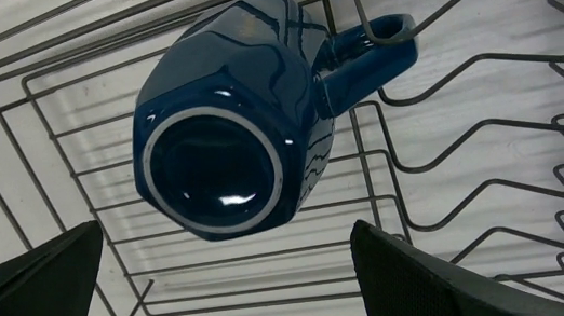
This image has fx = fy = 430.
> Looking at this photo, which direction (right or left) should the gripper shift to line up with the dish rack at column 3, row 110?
left
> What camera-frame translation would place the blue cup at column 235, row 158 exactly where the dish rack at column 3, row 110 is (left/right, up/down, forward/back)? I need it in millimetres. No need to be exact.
162 millimeters to the left, then 39 millimeters up, then 171 millimeters forward
